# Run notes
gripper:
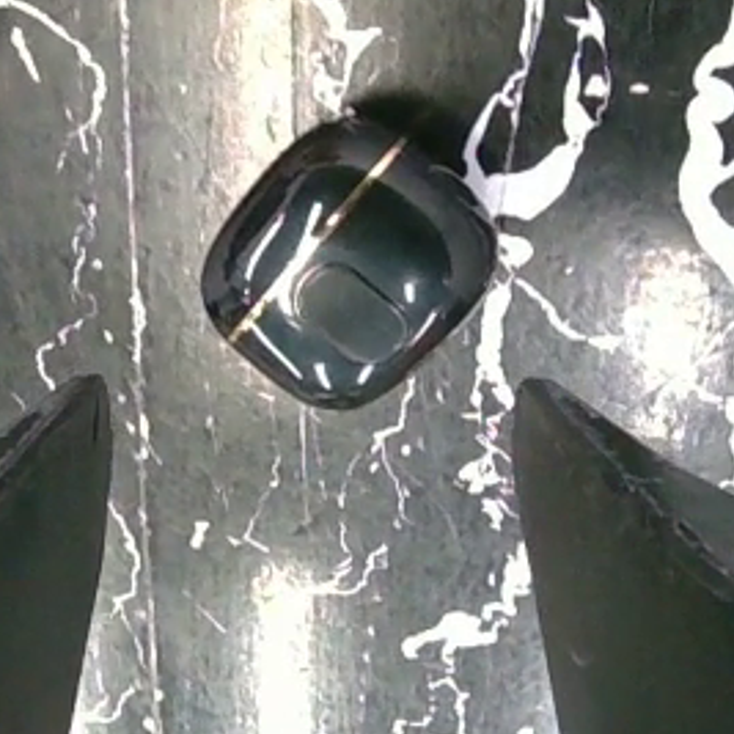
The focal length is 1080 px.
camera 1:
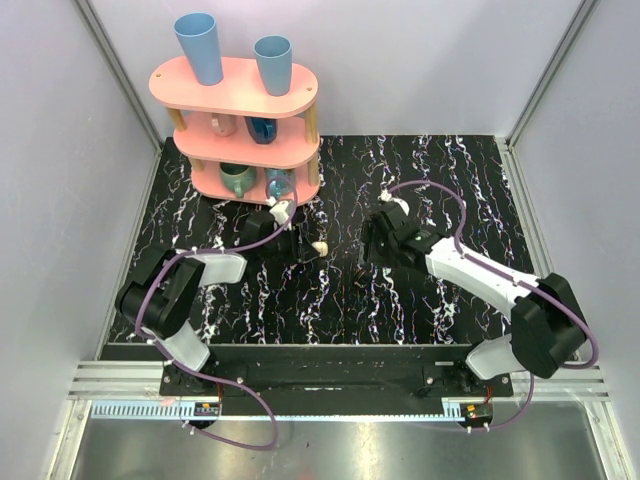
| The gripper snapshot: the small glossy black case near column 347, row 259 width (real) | 2.1 inches |
